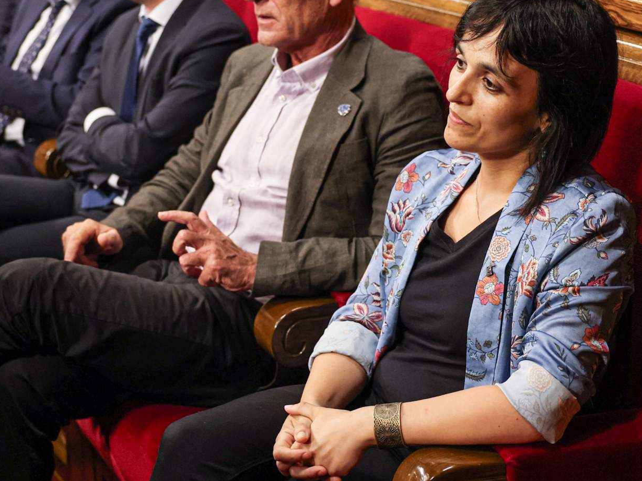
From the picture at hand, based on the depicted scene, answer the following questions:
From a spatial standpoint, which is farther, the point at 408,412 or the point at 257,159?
the point at 257,159

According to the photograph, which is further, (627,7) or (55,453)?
(55,453)

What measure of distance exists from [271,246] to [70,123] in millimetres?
682

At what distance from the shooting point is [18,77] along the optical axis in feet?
6.62

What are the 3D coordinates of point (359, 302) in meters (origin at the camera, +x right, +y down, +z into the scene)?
(0.04, 0.06, 1.21)

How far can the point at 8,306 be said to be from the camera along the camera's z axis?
1349 millimetres

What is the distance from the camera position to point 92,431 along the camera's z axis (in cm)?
142

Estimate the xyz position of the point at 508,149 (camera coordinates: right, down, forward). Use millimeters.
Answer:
(175, -85, 1102)

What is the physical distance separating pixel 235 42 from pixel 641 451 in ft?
3.23

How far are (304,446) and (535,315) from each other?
238 millimetres

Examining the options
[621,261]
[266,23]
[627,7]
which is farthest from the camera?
[266,23]

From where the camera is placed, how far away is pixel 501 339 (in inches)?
42.0

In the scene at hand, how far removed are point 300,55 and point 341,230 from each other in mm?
252

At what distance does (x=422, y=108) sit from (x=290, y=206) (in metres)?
0.20

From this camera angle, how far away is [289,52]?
1.52m

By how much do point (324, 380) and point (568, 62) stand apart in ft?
1.24

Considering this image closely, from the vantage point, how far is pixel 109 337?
4.38ft

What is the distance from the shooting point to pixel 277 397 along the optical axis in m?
1.18

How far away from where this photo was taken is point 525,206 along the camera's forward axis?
3.50 ft

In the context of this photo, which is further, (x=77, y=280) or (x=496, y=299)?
(x=77, y=280)

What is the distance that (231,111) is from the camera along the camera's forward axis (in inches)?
62.6

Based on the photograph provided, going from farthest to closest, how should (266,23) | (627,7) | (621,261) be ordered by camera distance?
1. (266,23)
2. (627,7)
3. (621,261)

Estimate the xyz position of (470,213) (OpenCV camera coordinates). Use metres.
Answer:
(0.14, -0.03, 1.14)
